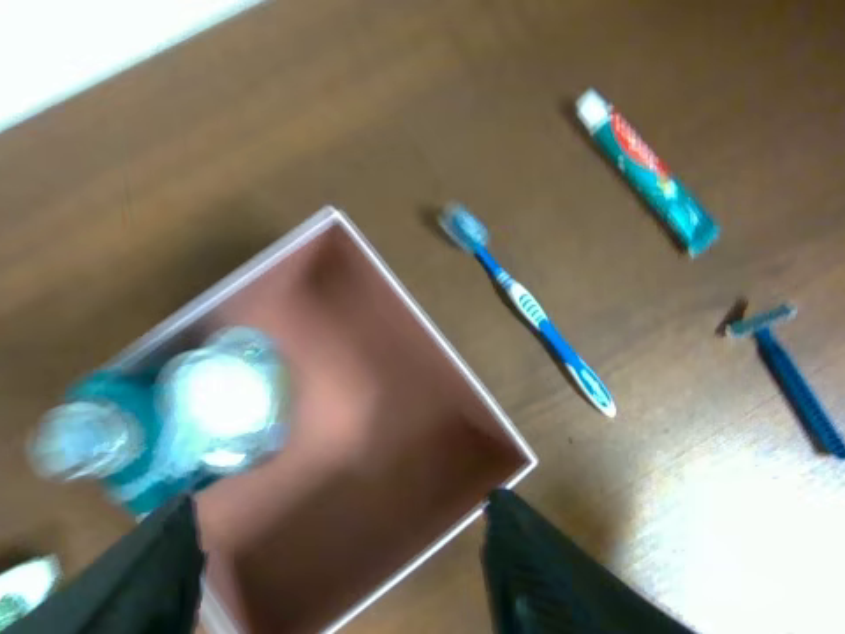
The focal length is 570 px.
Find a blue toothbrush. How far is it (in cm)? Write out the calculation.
Pixel: (462, 226)
Edges: (445, 207), (616, 406)
Size in pixels = sqrt((616 - 445)^2 + (406 - 207)^2) = 262 px
Actual size: about 19.1 cm
Distance = focal length * actual size / size in pixels = 570 * 19.1 / 262 = 41.6 cm
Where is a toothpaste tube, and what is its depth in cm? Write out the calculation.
Pixel: (625, 150)
Edges: (581, 95), (708, 246)
Size in pixels = sqrt((708 - 581)^2 + (246 - 95)^2) = 197 px
Actual size: about 15.1 cm
Distance = focal length * actual size / size in pixels = 570 * 15.1 / 197 = 43.7 cm
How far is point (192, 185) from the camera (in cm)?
45.6
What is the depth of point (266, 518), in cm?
40.0
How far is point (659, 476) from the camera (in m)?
0.404
